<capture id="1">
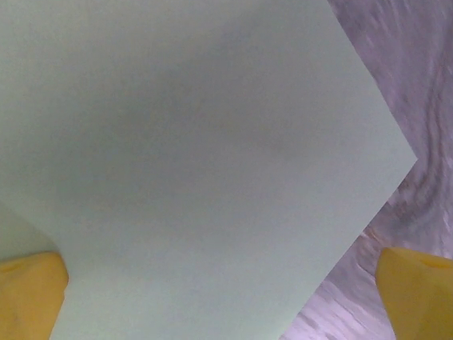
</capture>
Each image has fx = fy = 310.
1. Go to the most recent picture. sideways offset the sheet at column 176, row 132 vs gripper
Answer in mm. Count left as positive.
12
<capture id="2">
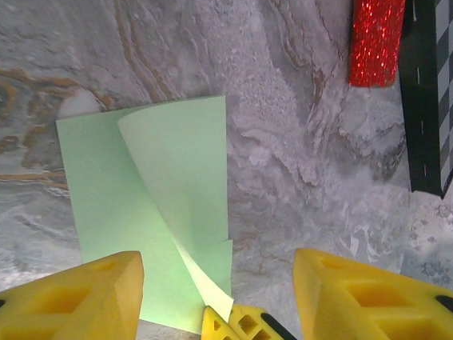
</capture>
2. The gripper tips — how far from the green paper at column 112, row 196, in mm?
88
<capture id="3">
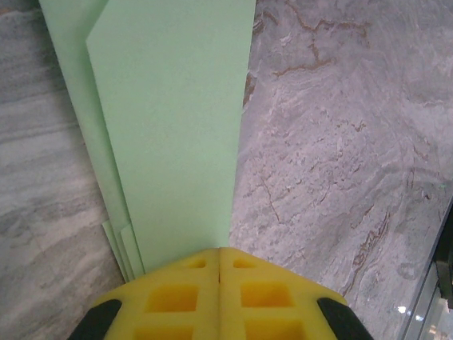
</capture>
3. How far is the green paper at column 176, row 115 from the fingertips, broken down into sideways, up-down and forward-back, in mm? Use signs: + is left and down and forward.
(10, -46, 4)
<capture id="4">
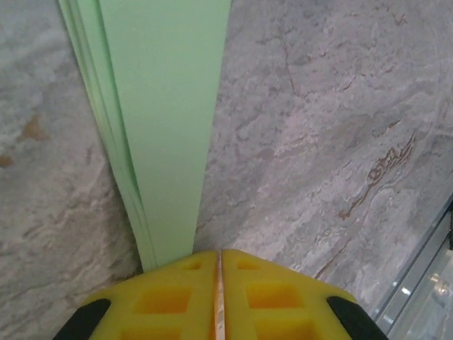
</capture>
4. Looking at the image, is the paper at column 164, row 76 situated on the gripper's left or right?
left
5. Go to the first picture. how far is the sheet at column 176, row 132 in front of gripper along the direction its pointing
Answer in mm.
20
